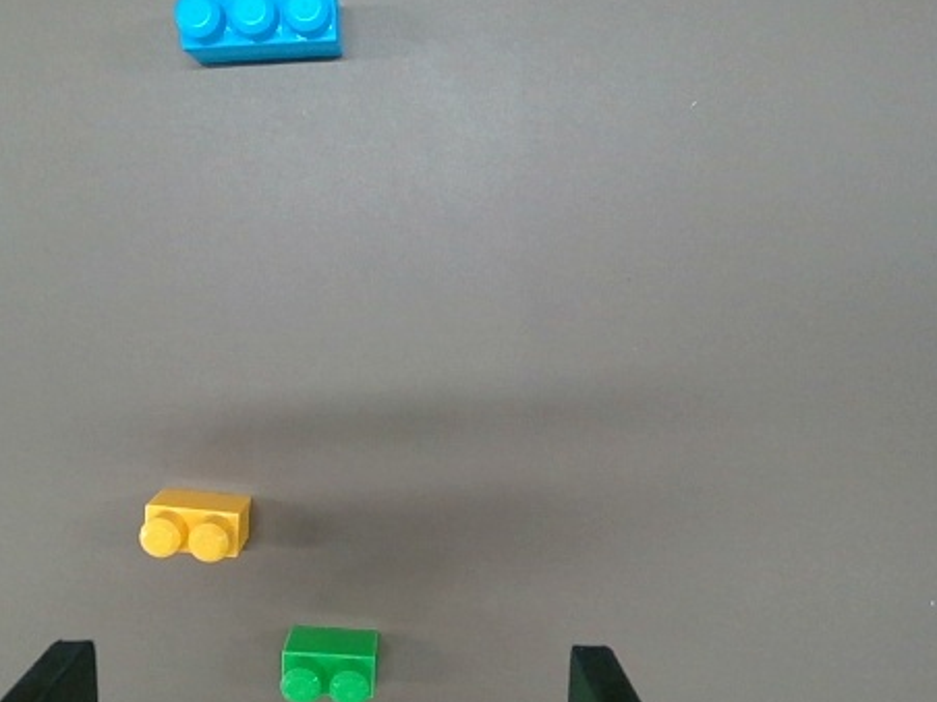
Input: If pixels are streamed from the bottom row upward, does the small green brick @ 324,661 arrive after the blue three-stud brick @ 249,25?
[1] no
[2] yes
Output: [1]
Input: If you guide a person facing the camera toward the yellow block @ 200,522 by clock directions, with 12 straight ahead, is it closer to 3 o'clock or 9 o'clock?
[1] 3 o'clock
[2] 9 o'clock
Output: [1]
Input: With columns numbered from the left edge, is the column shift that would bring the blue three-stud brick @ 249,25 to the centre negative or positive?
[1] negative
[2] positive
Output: [2]
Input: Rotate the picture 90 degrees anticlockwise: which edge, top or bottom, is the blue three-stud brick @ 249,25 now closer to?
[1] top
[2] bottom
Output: [2]
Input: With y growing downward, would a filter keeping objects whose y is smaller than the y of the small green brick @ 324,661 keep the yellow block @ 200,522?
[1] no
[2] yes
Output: [2]
